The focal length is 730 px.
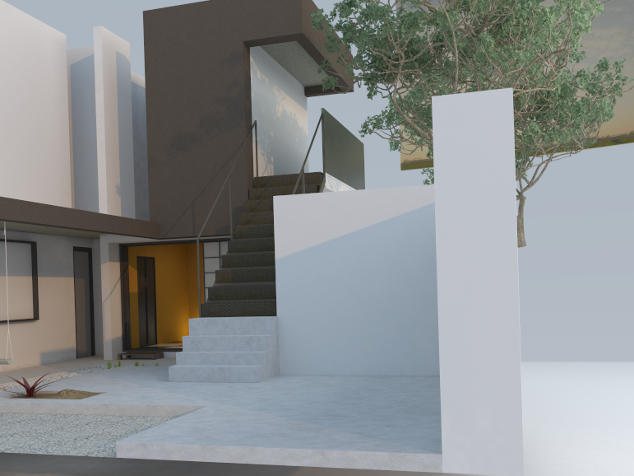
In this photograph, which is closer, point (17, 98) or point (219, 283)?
point (219, 283)

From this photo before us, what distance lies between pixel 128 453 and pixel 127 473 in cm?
233

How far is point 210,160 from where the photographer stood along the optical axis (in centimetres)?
1176

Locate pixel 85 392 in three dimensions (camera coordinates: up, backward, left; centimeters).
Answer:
(-168, -774, 252)

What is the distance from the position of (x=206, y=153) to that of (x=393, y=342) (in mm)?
4874

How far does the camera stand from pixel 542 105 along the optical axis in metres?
16.2

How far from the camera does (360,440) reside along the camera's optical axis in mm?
4991

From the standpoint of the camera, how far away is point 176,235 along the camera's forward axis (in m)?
11.8

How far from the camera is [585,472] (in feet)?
22.5

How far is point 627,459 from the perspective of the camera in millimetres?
7305

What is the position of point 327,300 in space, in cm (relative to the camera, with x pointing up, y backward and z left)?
(-76, -890, -13)

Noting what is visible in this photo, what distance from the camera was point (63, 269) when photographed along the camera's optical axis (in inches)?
495

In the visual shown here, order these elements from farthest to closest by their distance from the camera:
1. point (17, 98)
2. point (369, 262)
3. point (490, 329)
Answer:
1. point (17, 98)
2. point (369, 262)
3. point (490, 329)

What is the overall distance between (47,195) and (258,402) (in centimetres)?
716

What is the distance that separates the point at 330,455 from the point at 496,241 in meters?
1.73

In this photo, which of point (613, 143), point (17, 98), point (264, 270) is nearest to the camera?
point (264, 270)

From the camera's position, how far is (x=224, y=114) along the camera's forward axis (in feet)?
38.5

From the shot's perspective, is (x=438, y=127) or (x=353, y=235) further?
(x=353, y=235)

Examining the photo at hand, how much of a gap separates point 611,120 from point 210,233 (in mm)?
13578

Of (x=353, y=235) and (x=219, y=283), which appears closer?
(x=353, y=235)

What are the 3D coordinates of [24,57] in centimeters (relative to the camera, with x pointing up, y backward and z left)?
(295, -1195, 479)

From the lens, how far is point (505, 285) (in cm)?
447

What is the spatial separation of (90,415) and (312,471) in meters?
2.27
